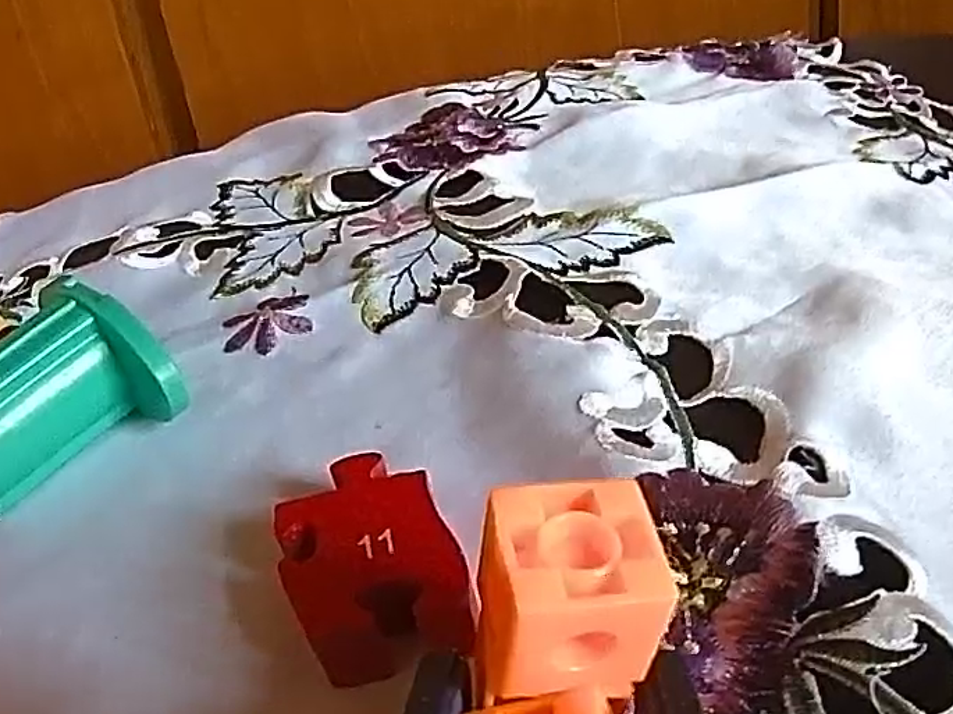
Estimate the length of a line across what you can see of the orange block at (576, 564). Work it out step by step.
True size ≈ 2.6 cm
Edge pixels: (575, 482), (579, 685)
Apparent size = √((579 − 575)² + (685 − 482)²) = 203 px
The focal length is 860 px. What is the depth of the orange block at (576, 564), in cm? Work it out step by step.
Distance = focal length × true size ÷ apparent size = 860 × 2.6 ÷ 203 = 11.0 cm
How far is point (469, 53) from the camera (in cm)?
42.6
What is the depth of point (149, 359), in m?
0.188
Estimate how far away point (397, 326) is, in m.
0.230
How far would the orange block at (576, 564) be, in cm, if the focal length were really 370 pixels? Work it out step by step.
Distance = focal length × true size ÷ apparent size = 370 × 2.6 ÷ 203 = 4.7 cm
